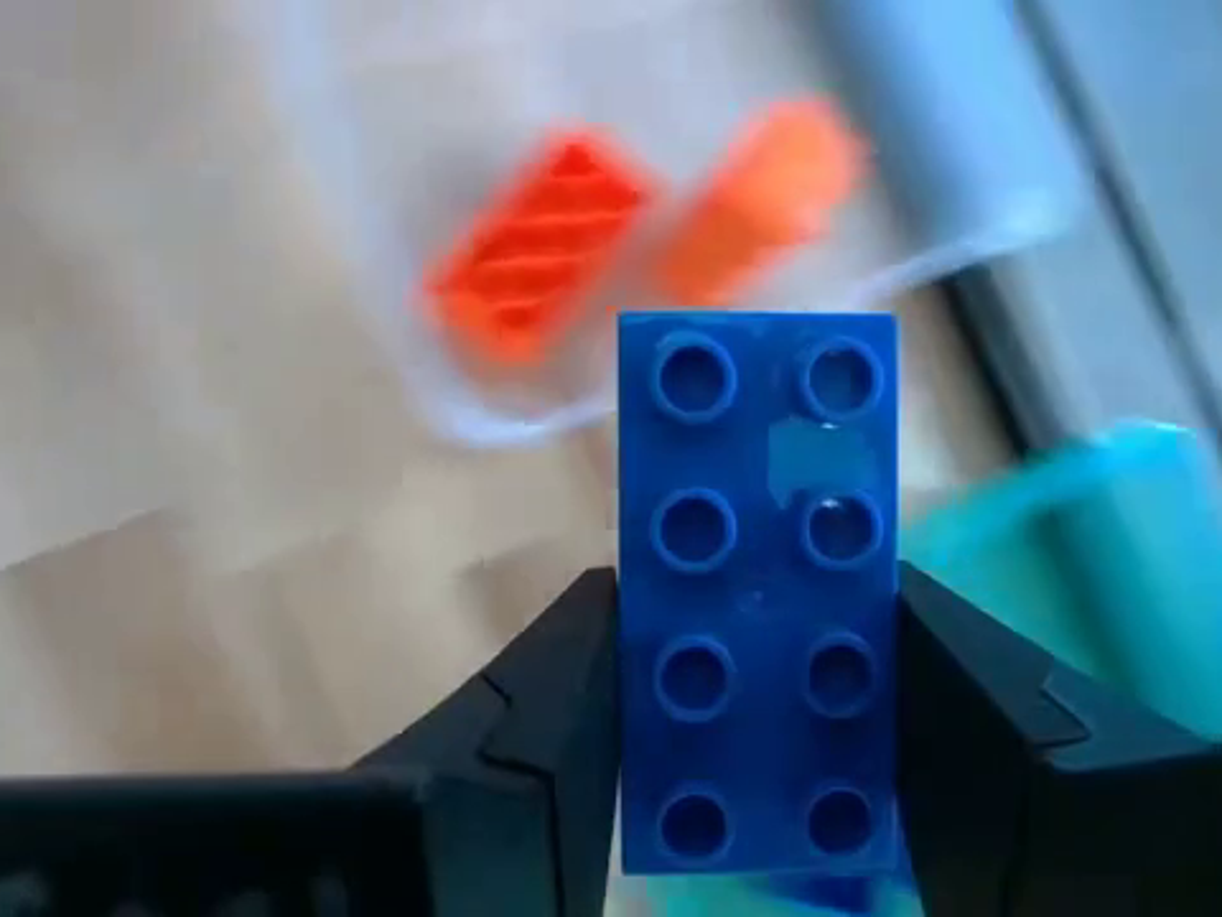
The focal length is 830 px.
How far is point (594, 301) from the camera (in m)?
0.243
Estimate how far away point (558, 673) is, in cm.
7.5
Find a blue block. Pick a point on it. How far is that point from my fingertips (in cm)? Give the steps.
Where the fingertips would meet: at (743, 599), depth ≈ 10.9 cm
Blue block: at (757, 393), depth ≈ 9.2 cm
Forward = object depth − fingertip depth = 9.2 − 10.9 = -1.7 cm
Right of the fingertips ≈ 0.0 cm
Down from the fingertips ≈ -2.6 cm
Distance = √(forward² + right² + down²) = √((-1.7)² + 0.0² + (-2.6)²) = 3.1 cm
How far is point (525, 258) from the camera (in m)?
0.215
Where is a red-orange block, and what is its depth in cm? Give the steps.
Location: (520, 271)
Edges: (462, 345), (620, 155)
Apparent size = √((620 − 462)² + (345 − 155)²) = 247 px
True size ≈ 6.9 cm
Depth = focal length × true size / apparent size = 830 × 6.9 / 247 = 23.2 cm
